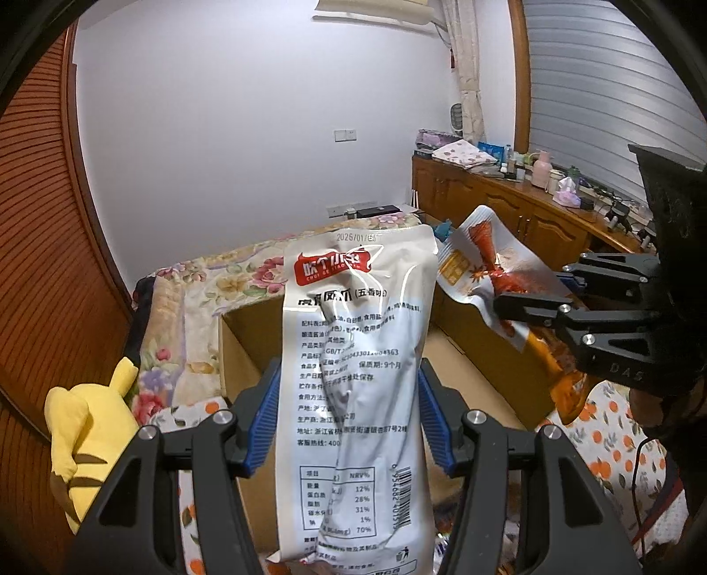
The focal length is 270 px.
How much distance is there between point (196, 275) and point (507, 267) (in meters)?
1.161

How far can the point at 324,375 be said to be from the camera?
0.327ft

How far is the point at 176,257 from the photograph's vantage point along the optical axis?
174.1cm

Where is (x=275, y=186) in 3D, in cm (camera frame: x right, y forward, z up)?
(-54.8, 178.4, 76.3)

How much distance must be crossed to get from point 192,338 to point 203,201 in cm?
129.4

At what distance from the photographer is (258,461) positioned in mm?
69

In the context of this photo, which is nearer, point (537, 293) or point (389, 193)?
point (537, 293)

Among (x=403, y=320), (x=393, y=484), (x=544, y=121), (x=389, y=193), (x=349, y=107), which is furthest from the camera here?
(x=389, y=193)

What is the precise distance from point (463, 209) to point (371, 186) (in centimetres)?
76.7

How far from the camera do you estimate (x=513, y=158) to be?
1.435 meters

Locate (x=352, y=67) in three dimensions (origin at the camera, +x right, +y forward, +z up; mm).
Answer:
(4, 1435, 1612)

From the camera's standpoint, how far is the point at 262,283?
102.0 cm

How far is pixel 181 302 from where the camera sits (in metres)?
0.860

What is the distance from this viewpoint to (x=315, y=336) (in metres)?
0.110

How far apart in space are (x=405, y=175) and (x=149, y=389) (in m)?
2.243

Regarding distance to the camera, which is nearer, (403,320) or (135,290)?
(403,320)

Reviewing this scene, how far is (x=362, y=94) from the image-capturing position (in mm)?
1595

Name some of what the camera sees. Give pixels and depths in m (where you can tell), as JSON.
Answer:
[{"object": "white snack packet", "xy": [353, 354], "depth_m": 0.099}, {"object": "cluttered wooden cabinet", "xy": [521, 208], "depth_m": 1.235}, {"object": "yellow plush toy", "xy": [83, 438]}]
